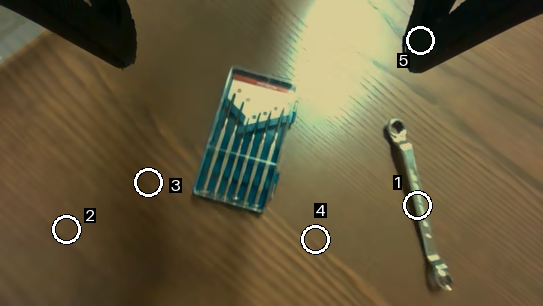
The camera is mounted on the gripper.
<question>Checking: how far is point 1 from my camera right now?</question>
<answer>Roughly 26.9 centimetres</answer>
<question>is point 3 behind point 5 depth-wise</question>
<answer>Yep</answer>
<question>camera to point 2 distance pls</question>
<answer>Roughly 25.8 centimetres</answer>
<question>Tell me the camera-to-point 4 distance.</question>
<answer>Roughly 26.6 centimetres</answer>
